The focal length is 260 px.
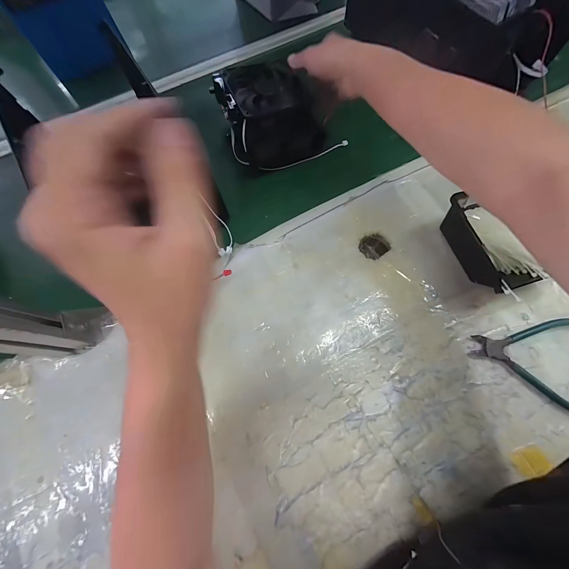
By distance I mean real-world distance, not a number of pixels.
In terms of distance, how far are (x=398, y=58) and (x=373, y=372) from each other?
1.191 ft

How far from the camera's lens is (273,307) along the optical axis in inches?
14.19

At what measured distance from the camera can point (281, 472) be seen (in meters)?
0.295

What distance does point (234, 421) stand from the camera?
313mm

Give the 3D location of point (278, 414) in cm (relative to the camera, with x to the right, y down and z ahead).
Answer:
(-0.7, 15.9, 31.5)

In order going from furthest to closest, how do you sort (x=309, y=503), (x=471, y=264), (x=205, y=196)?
1. (x=471, y=264)
2. (x=309, y=503)
3. (x=205, y=196)

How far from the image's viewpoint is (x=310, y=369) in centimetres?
33.0

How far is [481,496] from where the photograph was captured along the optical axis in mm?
275

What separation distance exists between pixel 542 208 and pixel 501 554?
23.8 centimetres

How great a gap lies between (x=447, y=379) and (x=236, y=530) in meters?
0.296

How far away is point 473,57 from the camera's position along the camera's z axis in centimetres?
40.2

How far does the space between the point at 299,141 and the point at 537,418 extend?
501 millimetres

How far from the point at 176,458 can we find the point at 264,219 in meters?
0.344

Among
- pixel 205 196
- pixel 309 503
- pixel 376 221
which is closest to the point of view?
pixel 205 196

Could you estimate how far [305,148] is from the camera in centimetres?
44.2

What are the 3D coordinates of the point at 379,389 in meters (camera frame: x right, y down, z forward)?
(0.117, 0.130, 0.318)

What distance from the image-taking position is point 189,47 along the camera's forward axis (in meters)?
0.646

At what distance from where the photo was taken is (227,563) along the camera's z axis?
26.8 cm

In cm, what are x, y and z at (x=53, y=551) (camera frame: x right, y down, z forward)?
(-25.2, 29.2, 28.1)

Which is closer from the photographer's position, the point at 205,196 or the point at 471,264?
the point at 205,196

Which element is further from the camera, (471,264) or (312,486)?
(471,264)

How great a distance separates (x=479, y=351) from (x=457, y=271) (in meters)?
0.111

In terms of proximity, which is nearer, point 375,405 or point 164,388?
point 164,388
